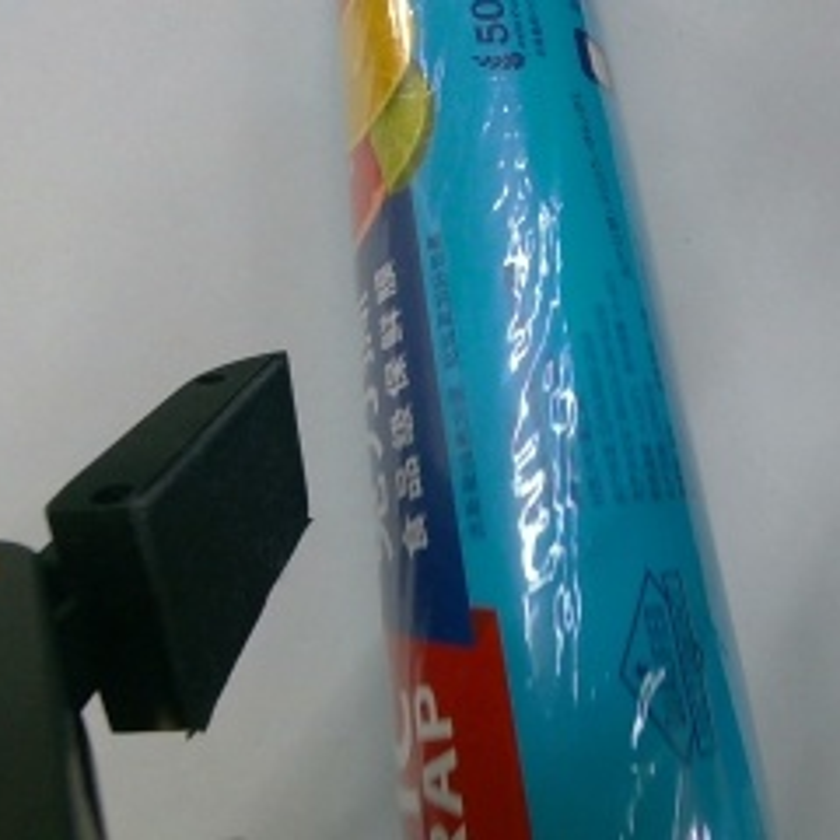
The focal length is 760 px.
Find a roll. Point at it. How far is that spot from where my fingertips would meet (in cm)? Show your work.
Where the fingertips would meet: pixel (565, 387), depth ≈ 10.8 cm
Roll: pixel (544, 435), depth ≈ 11.5 cm
Forward = object depth - fingertip depth = 11.5 - 10.8 = 0.7 cm
Right of the fingertips ≈ -0.3 cm
Down from the fingertips ≈ 0.7 cm
Straight-line distance = √(forward² + right² + down²) = √(0.7² + (-0.3)² + 0.7²) = 1.0 cm
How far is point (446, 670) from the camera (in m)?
0.110
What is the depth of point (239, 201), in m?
0.190
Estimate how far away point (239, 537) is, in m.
0.087
